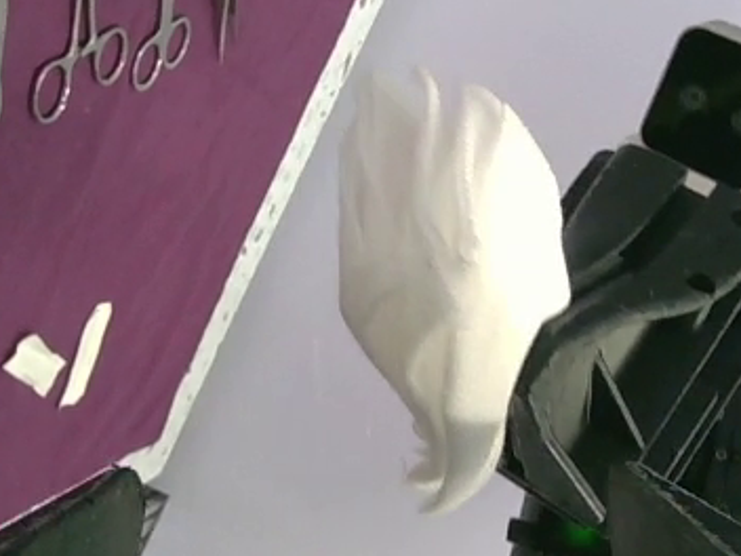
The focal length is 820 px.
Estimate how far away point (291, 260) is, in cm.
84.9
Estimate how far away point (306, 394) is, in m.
0.854
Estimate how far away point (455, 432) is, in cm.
13.8
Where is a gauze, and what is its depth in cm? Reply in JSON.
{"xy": [449, 276], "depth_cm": 12.4}
